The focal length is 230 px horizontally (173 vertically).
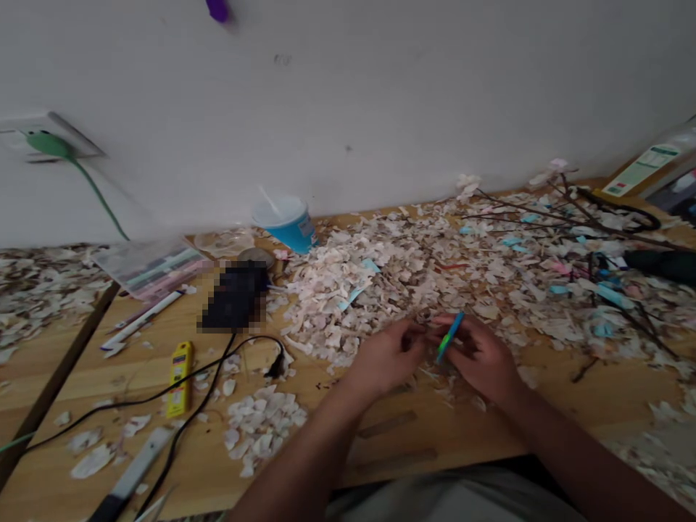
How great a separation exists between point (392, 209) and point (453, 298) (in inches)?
12.75

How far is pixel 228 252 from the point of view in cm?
51.9

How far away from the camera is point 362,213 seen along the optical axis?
569 millimetres

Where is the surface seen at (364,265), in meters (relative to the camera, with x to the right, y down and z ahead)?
(0.028, 0.010, 0.381)

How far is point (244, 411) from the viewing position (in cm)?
33.3

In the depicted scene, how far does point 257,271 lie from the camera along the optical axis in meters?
0.46

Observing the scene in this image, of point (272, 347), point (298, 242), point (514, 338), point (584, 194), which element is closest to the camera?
point (514, 338)

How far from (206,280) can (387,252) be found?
364 millimetres

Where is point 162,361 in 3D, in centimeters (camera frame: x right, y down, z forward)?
(-30.0, 21.6, 40.1)

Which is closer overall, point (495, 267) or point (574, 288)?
point (574, 288)

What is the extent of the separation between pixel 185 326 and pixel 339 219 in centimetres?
41.6

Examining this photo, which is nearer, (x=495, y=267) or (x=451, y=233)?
(x=495, y=267)

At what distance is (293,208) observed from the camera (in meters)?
0.38

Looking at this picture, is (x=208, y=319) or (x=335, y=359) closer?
(x=335, y=359)

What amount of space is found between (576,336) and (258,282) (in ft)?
1.78

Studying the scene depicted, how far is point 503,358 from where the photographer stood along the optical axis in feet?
0.83

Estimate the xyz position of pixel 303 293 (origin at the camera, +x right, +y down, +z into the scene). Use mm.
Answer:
(-77, 75, 411)

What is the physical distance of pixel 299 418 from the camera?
1.046 ft

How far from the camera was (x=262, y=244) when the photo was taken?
1.781 ft

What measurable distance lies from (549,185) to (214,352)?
80.2cm

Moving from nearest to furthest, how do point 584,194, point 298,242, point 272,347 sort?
1. point 272,347
2. point 298,242
3. point 584,194

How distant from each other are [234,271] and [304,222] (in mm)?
198

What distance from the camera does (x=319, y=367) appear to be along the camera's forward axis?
0.36 metres
